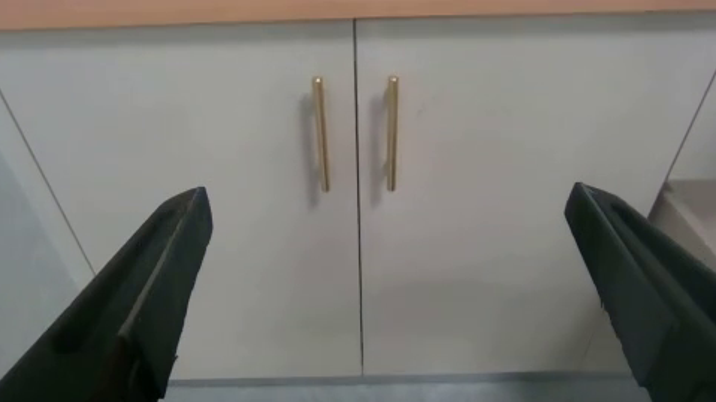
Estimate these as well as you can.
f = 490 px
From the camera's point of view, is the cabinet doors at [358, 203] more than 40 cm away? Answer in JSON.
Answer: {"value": true}
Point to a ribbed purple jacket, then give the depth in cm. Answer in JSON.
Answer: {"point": null, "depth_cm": null}
